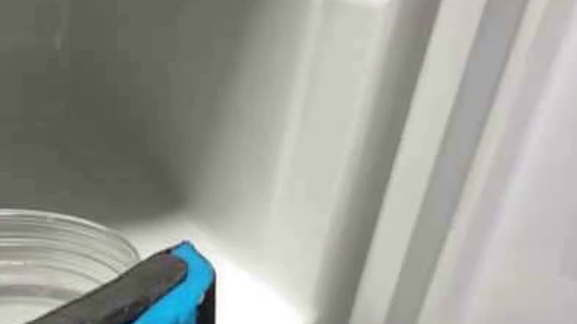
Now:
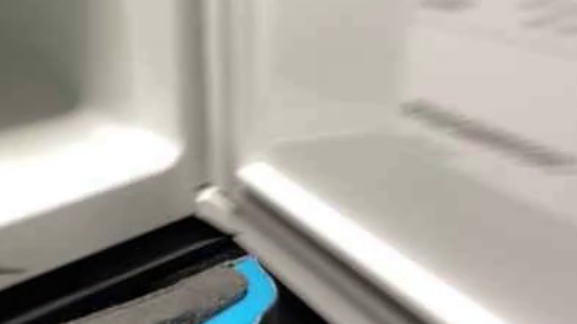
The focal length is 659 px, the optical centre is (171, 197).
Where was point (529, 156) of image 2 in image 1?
out of view
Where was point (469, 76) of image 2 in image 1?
out of view
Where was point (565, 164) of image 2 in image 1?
out of view
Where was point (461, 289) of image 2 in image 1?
out of view
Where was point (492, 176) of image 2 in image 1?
out of view
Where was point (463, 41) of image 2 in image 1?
out of view
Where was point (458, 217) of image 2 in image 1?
out of view
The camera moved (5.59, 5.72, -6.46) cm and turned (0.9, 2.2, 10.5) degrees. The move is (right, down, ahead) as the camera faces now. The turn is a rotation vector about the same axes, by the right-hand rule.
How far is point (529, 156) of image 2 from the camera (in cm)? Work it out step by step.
Match in image 1: out of view, so can't triangulate
Depth by eye ≈ 15.1 cm
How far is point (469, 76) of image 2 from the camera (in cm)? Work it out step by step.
Match in image 1: out of view, so can't triangulate
Depth by eye ≈ 16.3 cm
